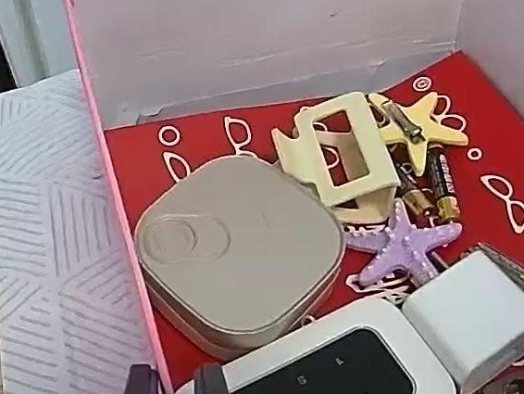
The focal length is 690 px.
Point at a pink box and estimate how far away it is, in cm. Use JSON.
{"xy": [353, 3], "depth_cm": 30.8}
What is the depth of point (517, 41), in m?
0.288
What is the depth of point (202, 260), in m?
0.261
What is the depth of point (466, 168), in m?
0.296
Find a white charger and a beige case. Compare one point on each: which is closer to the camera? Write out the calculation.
White charger: pixel (476, 321), depth ~ 23.3 cm
Beige case: pixel (240, 250), depth ~ 26.2 cm
Compare the depths: 23.3 < 26.2
Closer: white charger
